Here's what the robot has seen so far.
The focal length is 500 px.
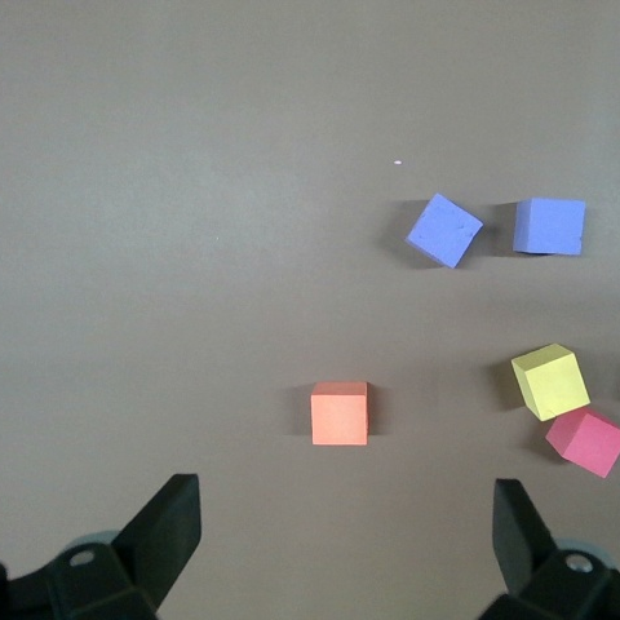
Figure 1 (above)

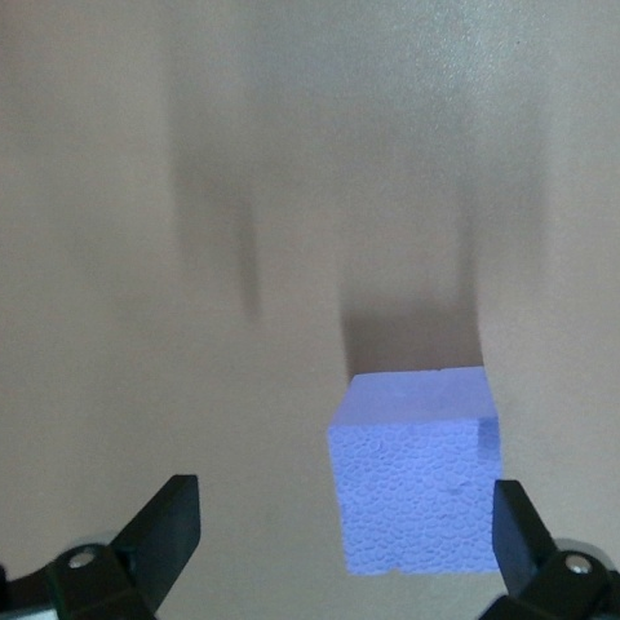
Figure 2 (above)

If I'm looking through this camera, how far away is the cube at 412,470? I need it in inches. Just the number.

6.8

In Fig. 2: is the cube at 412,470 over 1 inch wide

yes

